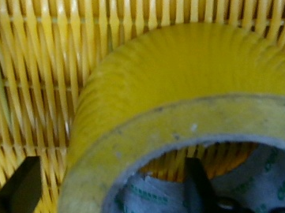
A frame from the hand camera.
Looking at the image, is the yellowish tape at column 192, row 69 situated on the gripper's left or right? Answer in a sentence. That's right.
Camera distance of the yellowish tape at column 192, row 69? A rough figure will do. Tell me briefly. Approximately 10 centimeters.
